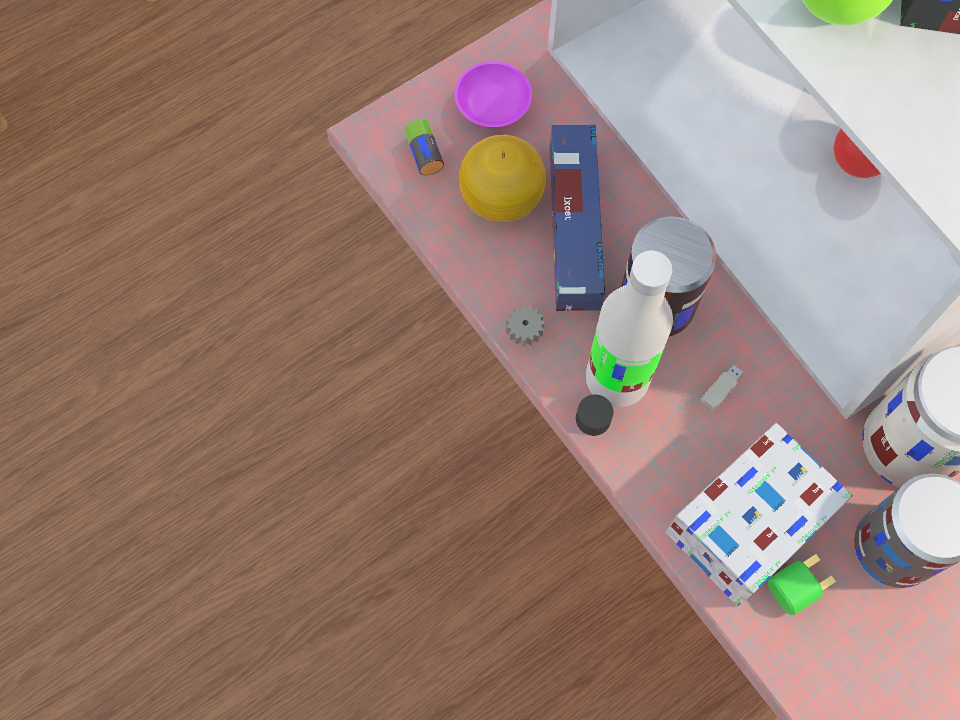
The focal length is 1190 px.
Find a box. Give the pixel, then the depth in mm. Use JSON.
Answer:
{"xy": [576, 218], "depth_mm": 1127}

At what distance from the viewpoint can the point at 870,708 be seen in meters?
1.00

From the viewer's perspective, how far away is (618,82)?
121.9cm

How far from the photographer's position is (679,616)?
1.84m

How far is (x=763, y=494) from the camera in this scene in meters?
1.00

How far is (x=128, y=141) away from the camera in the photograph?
2150mm

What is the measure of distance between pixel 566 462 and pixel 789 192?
0.85 m

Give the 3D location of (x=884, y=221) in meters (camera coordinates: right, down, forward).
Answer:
(0.395, -0.135, 1.161)

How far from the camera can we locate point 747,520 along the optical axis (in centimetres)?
99.5

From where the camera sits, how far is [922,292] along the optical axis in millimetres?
1133

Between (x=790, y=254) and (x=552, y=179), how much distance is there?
241 mm

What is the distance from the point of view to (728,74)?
122.3 centimetres

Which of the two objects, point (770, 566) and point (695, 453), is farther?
point (695, 453)

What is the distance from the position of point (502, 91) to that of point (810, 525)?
21.05 inches

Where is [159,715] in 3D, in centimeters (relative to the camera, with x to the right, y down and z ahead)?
(-48.1, 53.4, 178.5)

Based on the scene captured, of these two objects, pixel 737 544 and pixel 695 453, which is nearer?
pixel 737 544

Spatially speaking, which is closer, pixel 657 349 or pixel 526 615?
pixel 657 349

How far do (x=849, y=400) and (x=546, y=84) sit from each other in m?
0.44

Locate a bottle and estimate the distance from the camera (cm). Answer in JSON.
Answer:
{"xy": [631, 333], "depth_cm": 95.6}
